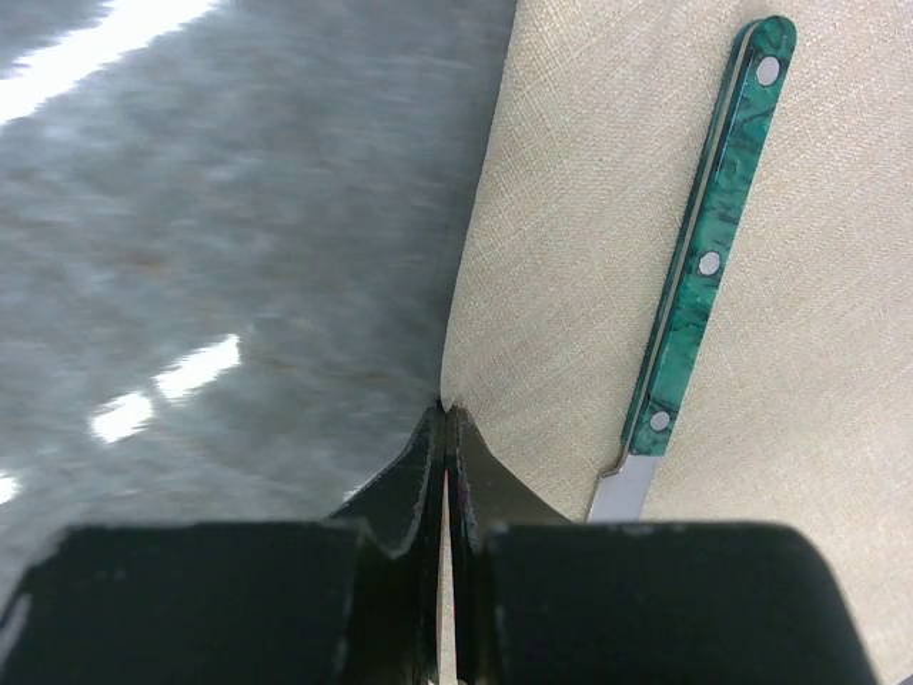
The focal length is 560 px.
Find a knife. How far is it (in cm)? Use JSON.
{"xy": [708, 243], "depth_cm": 14.5}
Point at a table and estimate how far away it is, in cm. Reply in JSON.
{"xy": [214, 230], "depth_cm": 12.2}
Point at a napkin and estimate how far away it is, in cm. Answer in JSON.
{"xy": [571, 243], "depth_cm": 14.2}
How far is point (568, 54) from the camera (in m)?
0.13
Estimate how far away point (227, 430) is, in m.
0.14
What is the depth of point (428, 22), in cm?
11.8
